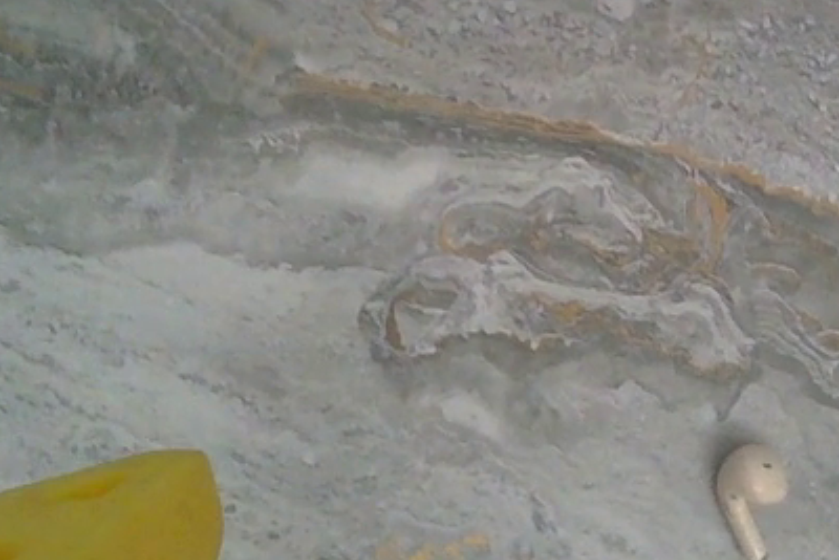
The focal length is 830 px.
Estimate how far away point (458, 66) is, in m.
0.214
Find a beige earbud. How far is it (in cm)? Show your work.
Location: (749, 479)
Endpoints: (726, 515), (787, 487)
Size in pixels = √((787 - 726)² + (515 - 487)²) = 67 px
Actual size ≈ 1.8 cm
Distance = focal length · actual size / size in pixels = 830 · 1.8 / 67 = 22.3 cm
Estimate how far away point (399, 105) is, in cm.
21.0
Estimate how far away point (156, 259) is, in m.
0.194
